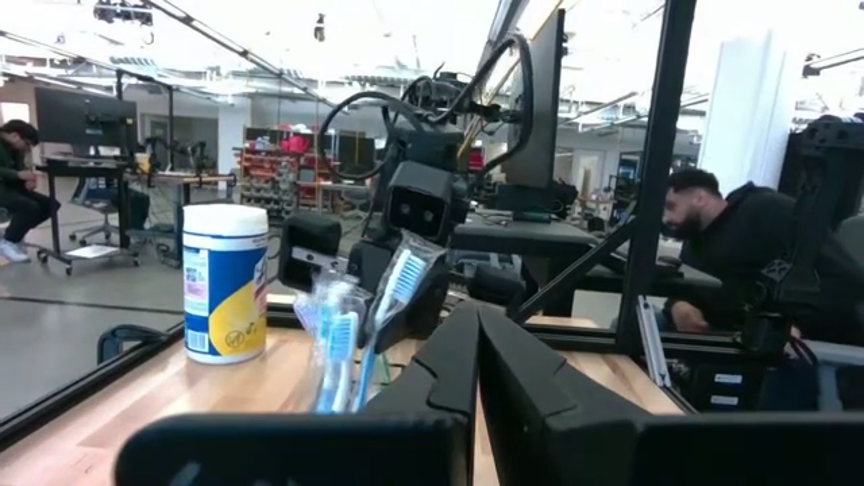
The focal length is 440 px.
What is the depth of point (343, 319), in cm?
27.9
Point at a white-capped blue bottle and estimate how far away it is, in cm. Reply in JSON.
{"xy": [223, 227], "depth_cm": 57.1}
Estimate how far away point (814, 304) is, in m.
0.716
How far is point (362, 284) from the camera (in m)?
0.323
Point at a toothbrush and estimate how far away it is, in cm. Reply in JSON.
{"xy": [409, 269], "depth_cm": 28.5}
